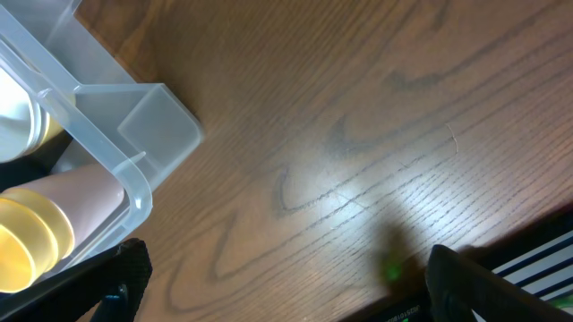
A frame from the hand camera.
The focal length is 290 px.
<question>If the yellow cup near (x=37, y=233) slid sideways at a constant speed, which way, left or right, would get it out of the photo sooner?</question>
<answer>left</answer>
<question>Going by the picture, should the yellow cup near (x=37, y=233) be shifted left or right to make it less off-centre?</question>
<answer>right</answer>
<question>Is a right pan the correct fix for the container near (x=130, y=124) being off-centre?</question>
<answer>no</answer>
